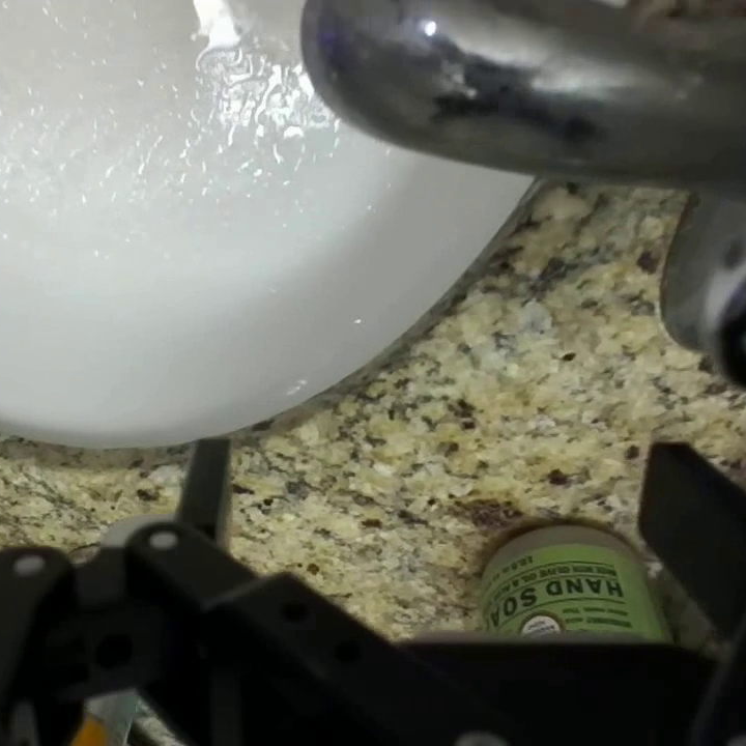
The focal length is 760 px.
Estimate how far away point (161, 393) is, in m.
0.323
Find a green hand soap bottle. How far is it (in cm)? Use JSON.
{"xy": [573, 586], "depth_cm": 27.4}
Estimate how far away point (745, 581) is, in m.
0.126
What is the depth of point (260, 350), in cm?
30.1
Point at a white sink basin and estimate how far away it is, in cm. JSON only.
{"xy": [70, 310], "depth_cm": 30.7}
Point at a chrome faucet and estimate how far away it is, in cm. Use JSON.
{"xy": [570, 93], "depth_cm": 13.4}
